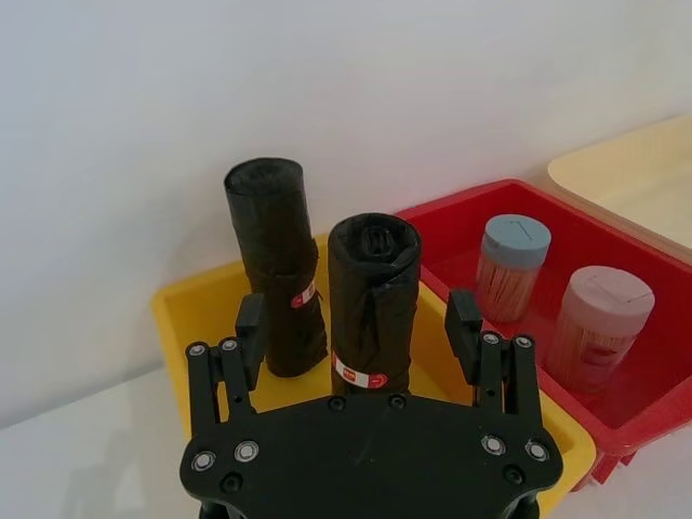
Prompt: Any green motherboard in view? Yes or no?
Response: no

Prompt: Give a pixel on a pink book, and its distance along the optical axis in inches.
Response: I don't see a pink book.

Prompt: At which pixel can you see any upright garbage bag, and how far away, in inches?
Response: <372, 270>, 6.9 inches

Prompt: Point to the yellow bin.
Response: <173, 309>

